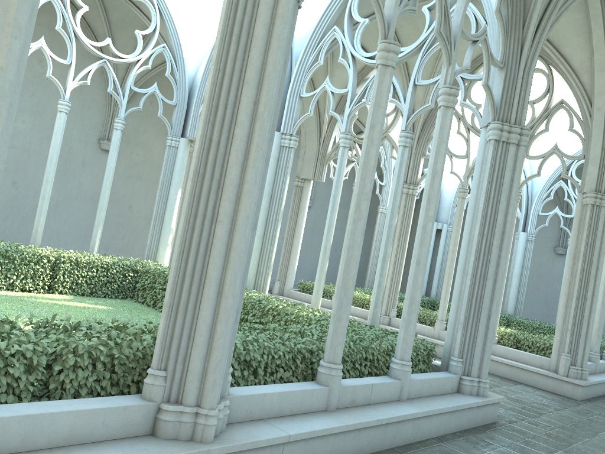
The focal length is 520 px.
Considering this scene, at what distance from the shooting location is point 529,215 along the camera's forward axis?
20.1 meters

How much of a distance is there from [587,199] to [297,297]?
841 centimetres

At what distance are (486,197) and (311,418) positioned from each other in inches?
159

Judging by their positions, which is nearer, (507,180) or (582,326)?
(507,180)

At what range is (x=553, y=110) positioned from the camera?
1164 centimetres

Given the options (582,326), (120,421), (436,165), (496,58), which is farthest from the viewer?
(582,326)

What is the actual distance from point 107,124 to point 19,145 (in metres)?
2.63

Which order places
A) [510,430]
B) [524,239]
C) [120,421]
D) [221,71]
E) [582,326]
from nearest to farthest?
[120,421]
[221,71]
[510,430]
[582,326]
[524,239]

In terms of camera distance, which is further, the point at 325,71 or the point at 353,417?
the point at 325,71

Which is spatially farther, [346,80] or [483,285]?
[346,80]

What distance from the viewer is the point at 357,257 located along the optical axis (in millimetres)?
5182

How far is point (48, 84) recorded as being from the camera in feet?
48.8

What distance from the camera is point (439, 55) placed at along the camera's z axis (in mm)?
12485

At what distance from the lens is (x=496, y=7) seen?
23.0 feet

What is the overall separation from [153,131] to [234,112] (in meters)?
14.3

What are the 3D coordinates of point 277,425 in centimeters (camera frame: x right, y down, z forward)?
(-21, 167, 440)

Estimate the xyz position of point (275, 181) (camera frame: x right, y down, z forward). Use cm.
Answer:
(-53, -90, 1040)

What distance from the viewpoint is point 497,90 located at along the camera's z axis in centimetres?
730

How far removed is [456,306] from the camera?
291 inches

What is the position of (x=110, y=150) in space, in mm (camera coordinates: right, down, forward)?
(-4432, -1763, 12076)

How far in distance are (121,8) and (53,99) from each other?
10.6 ft

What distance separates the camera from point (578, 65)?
35.1 feet

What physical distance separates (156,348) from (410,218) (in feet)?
35.1
